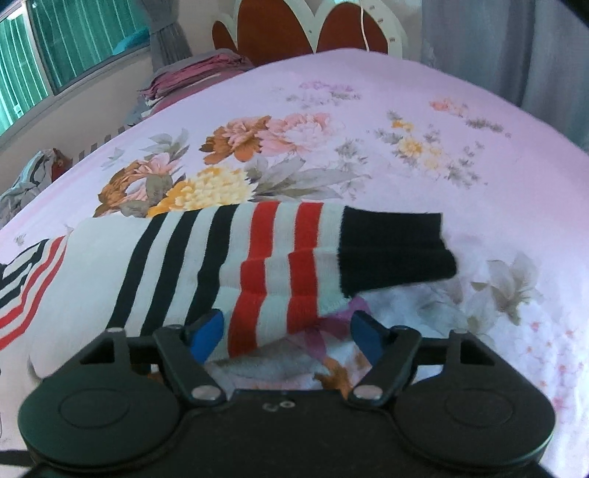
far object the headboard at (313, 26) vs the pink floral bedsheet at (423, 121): headboard
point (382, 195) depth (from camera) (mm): 221
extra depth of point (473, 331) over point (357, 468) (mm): 102
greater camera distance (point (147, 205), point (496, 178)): point (147, 205)
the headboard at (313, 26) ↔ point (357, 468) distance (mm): 1119
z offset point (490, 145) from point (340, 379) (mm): 105
